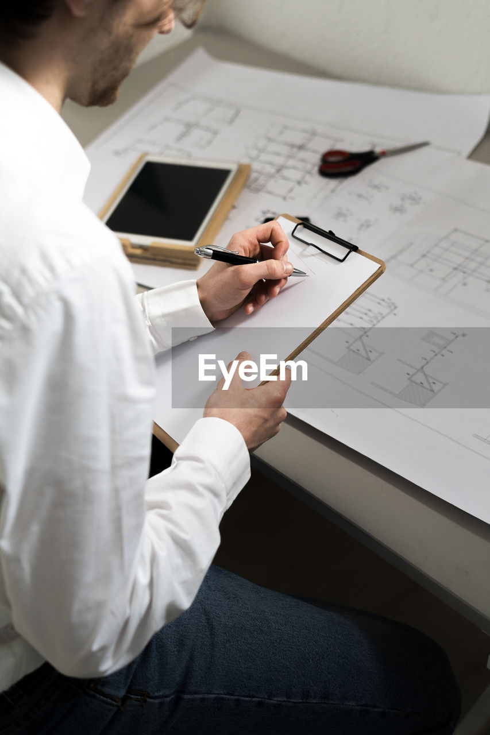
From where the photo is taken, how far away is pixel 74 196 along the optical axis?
0.44 metres

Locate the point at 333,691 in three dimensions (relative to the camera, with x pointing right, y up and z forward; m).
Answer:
(0.09, -0.34, 0.65)

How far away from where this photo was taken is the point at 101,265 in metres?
0.41

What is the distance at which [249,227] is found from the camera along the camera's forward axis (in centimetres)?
97

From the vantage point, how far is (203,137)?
116cm

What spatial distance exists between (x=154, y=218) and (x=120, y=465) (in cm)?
60

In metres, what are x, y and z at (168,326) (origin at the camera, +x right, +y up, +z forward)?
(-0.09, 0.05, 0.75)

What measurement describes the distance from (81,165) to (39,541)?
0.34m

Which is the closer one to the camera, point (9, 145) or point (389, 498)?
point (9, 145)

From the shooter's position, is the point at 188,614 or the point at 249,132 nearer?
the point at 188,614

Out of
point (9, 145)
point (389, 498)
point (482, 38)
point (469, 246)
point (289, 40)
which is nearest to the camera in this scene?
point (9, 145)

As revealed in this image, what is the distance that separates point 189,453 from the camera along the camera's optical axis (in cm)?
59

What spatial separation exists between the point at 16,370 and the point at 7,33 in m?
0.24

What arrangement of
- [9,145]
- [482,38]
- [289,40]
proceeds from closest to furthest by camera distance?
[9,145], [482,38], [289,40]

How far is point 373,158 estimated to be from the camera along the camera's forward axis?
41.3 inches

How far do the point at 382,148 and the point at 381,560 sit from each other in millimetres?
763

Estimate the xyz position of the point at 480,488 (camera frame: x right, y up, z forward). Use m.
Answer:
(0.23, -0.12, 0.63)

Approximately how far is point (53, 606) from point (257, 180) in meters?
0.79

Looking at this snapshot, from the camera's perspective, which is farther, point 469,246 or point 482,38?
point 482,38

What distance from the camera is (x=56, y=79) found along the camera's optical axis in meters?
0.50

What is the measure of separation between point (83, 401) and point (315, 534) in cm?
95

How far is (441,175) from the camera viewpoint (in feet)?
3.28

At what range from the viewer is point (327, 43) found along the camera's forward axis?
1.25 metres
